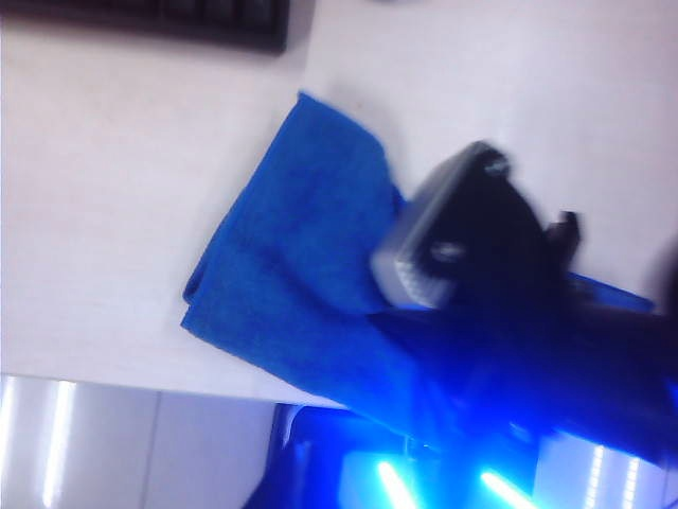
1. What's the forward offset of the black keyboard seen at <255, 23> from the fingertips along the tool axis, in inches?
approximately 8.7 in
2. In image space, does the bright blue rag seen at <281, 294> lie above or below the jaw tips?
above
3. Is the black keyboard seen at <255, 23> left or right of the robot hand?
left
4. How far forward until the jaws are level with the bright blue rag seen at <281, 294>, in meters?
approximately 0.163 m
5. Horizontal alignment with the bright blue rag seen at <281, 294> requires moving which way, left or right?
left
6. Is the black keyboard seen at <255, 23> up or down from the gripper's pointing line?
up
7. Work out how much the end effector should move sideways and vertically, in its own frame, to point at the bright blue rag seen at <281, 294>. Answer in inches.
left: 1.2 in and down: 2.8 in
